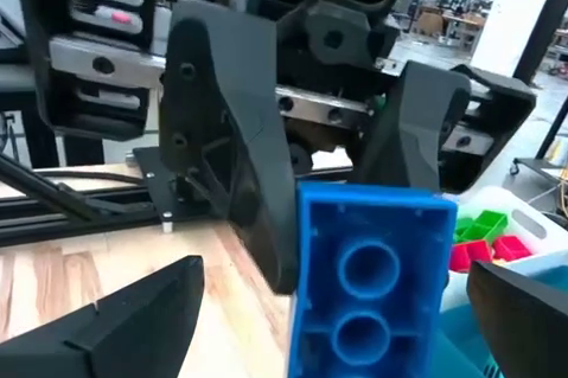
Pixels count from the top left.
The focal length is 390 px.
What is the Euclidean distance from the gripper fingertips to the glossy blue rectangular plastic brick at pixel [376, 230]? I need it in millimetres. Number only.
33
